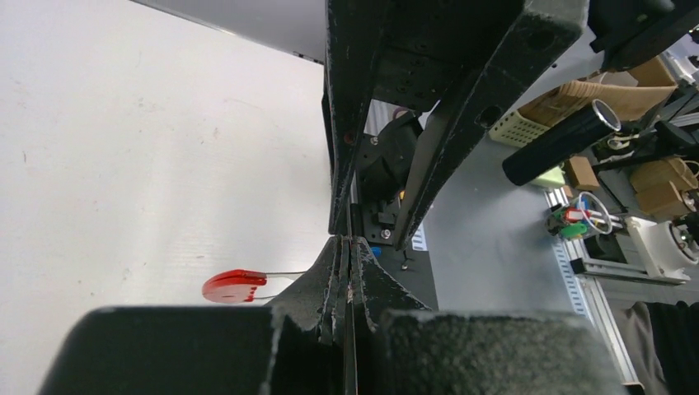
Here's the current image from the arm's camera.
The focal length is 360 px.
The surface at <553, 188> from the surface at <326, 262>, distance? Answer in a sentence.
The distance is about 85.8 cm.
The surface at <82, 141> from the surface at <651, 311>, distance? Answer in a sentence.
The distance is about 115.8 cm.
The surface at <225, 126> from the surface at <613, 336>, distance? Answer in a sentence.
The distance is about 80.5 cm.
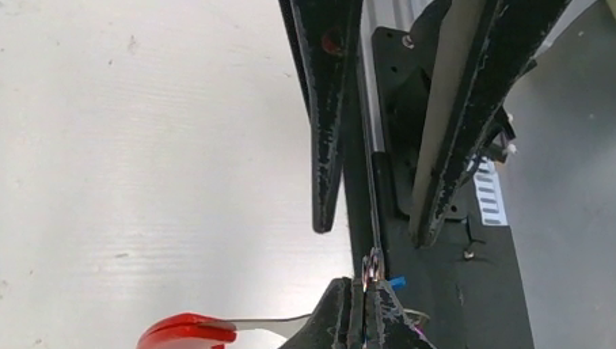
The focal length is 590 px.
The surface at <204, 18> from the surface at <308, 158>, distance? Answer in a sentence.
The distance is about 15.0 cm.
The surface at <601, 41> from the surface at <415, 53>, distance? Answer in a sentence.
The distance is about 31.1 cm.
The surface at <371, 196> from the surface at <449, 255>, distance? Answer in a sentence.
The distance is about 8.4 cm.
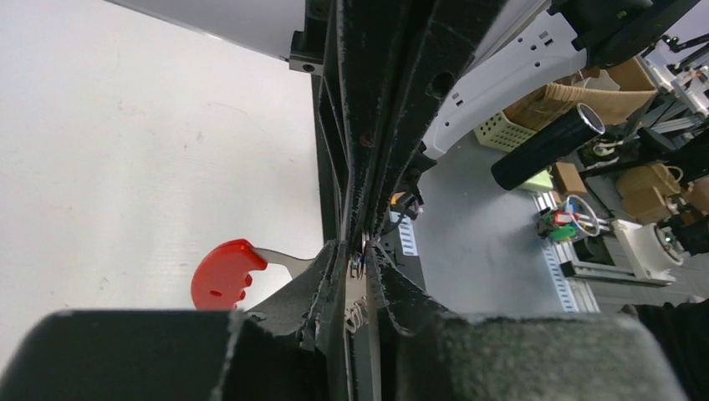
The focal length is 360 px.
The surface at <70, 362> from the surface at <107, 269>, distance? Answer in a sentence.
The distance is about 39.2 cm.
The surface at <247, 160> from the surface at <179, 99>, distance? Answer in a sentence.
The distance is about 12.1 cm.
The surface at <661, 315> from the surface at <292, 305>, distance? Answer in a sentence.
The distance is about 107.3 cm.
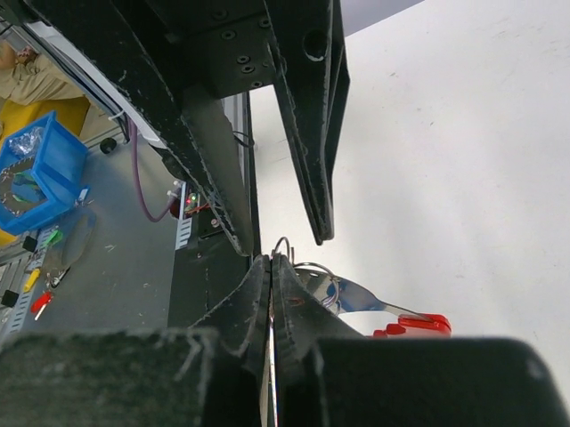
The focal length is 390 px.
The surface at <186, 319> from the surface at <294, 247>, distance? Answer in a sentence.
The distance is about 18.0 cm.
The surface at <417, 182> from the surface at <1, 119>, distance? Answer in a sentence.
The distance is about 303.1 cm.
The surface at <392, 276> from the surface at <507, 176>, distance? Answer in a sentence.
The distance is about 17.7 cm.
